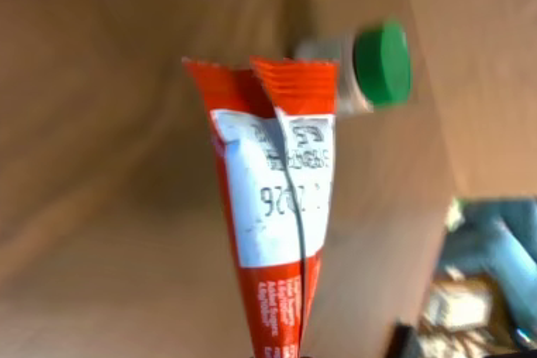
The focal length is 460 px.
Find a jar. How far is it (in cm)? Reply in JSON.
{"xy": [371, 51], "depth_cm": 33.2}
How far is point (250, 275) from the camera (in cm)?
7.6
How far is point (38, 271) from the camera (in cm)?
21.2
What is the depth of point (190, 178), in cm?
29.4
